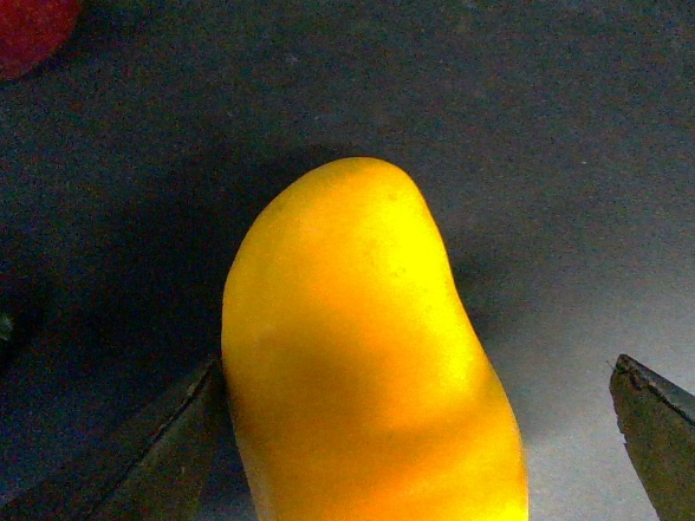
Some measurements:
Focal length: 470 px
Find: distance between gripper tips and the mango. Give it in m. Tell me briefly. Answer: Estimated at 0.019 meters.
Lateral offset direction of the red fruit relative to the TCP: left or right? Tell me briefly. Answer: Confirmed: left.
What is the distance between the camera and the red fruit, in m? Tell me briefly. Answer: About 0.123 meters.
